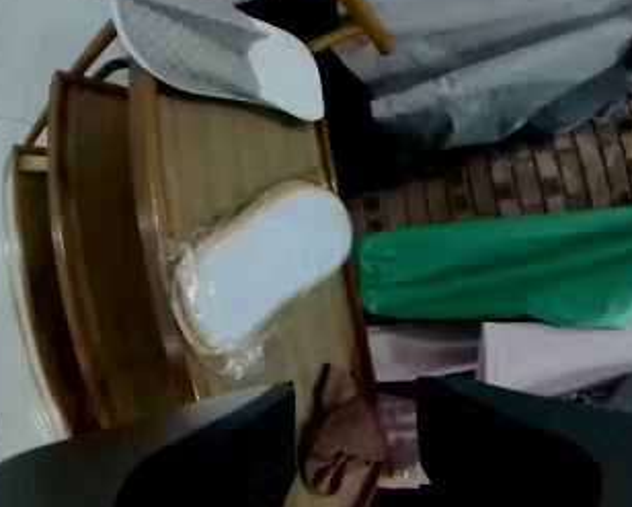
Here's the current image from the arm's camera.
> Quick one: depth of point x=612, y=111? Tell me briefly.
The z-distance from the camera to point x=612, y=111 is 0.441 metres.
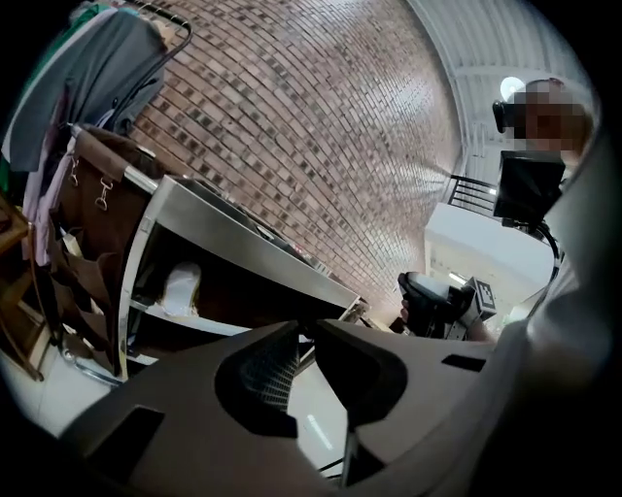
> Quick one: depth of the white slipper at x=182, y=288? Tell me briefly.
The z-distance from the camera to the white slipper at x=182, y=288 is 0.343 metres.
